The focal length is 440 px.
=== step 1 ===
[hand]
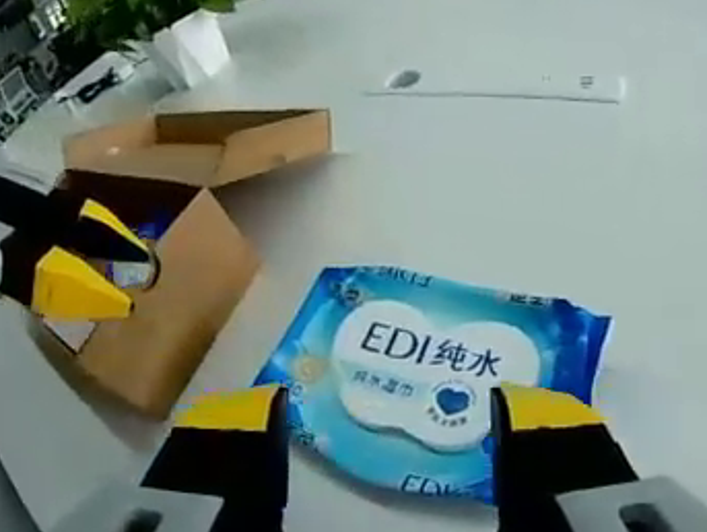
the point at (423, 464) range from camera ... 189 millimetres.
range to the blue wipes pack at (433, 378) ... 212 millimetres.
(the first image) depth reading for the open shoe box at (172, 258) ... 275 millimetres.
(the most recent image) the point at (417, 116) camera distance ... 423 millimetres.
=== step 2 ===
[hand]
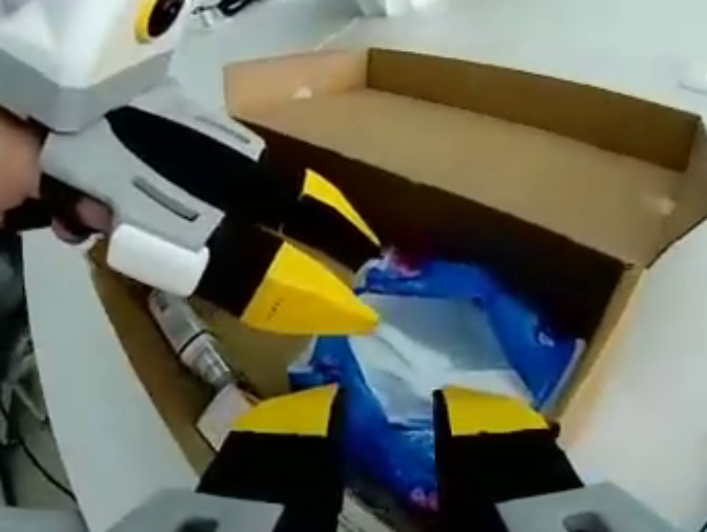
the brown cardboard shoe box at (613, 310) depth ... 124 millimetres.
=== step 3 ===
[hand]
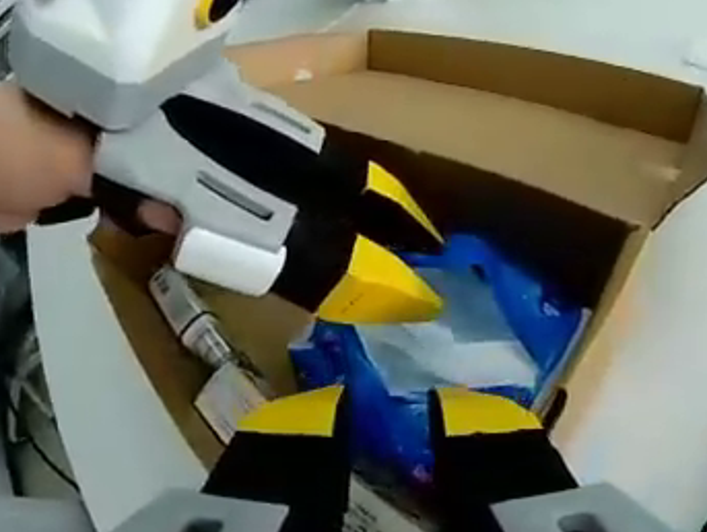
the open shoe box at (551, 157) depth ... 179 millimetres.
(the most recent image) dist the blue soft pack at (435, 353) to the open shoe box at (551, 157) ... 102 millimetres.
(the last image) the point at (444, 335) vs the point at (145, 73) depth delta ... 78 millimetres.
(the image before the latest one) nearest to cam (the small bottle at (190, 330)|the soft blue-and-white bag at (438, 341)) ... The soft blue-and-white bag.
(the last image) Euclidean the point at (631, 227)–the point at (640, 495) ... 123 millimetres.
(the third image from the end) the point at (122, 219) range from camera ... 422 millimetres.
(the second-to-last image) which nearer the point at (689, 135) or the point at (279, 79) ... The point at (689, 135).
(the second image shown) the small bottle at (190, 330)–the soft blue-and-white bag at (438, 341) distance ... 169 millimetres.
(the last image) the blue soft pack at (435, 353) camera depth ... 173 millimetres.
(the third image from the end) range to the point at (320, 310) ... 263 millimetres.
